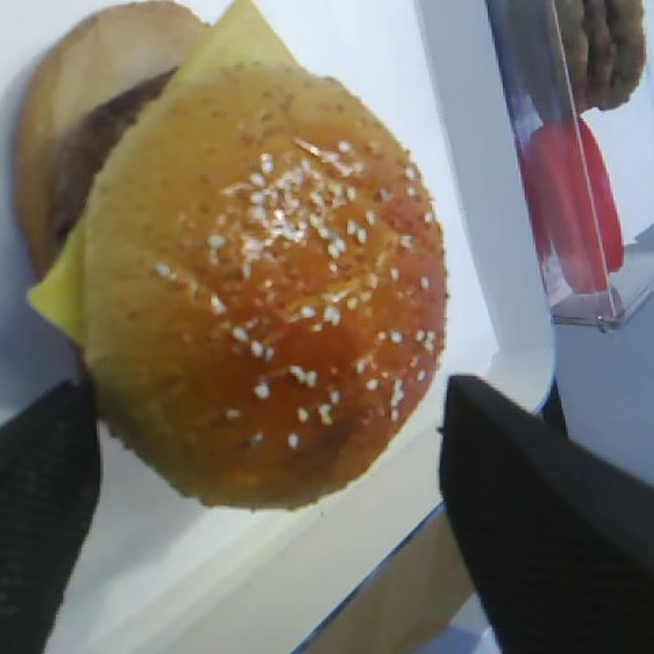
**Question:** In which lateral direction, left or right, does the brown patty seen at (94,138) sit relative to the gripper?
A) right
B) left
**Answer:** B)

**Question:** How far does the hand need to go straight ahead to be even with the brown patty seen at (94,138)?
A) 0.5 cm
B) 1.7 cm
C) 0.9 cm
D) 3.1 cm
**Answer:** D)

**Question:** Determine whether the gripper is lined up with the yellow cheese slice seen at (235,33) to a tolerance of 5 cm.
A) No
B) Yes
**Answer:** A)

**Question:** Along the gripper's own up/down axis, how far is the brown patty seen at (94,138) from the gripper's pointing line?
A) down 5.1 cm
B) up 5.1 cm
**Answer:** B)

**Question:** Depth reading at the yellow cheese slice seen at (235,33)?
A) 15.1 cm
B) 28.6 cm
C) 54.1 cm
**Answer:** A)

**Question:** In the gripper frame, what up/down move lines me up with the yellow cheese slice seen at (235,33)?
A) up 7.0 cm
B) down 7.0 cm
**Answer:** A)

